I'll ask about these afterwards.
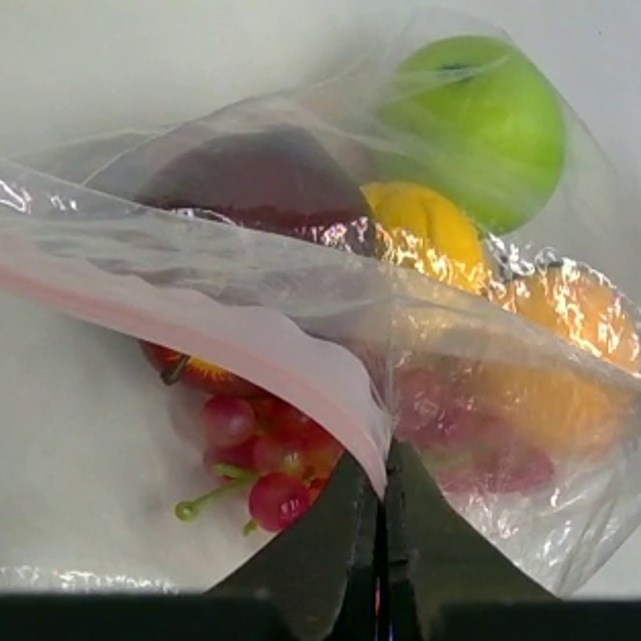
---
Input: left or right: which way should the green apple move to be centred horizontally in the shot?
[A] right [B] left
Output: [B] left
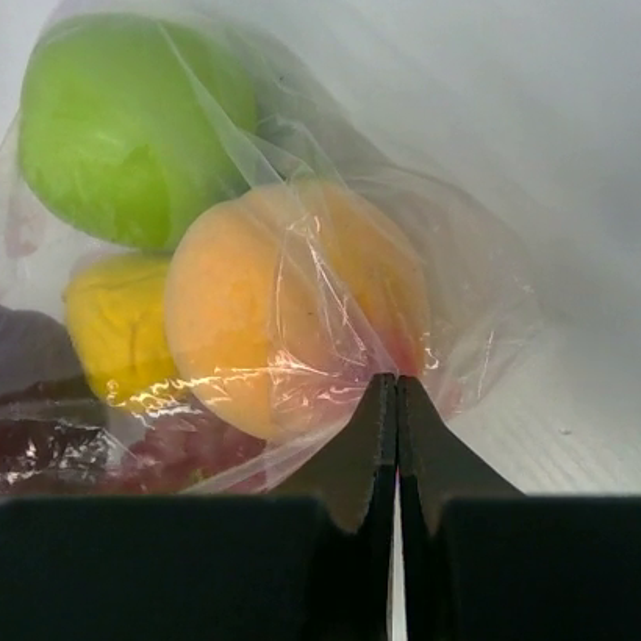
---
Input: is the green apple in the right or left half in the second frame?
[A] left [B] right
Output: [A] left
